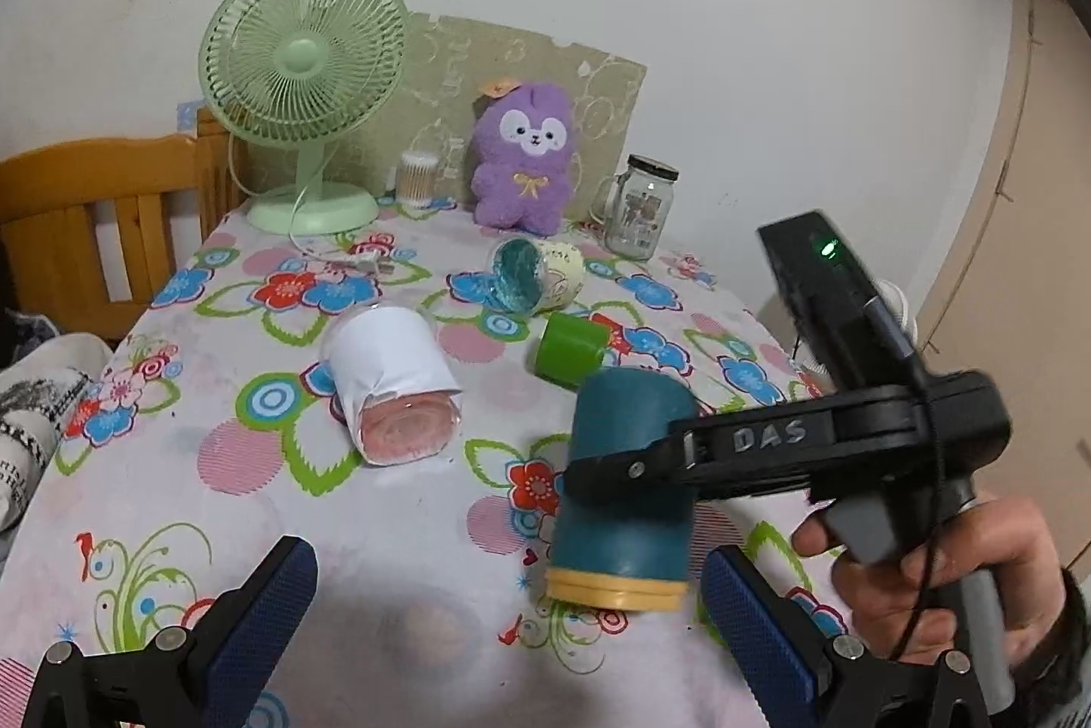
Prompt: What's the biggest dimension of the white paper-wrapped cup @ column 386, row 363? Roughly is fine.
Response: I make the white paper-wrapped cup @ column 386, row 363 about 9 cm.

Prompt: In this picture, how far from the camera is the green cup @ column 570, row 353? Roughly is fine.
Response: Roughly 33 cm from the viewpoint.

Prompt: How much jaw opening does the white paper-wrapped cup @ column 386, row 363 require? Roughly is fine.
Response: 6 cm, roughly.

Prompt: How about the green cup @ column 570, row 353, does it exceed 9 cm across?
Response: no

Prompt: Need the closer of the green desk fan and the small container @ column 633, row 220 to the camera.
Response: Looks like the green desk fan.

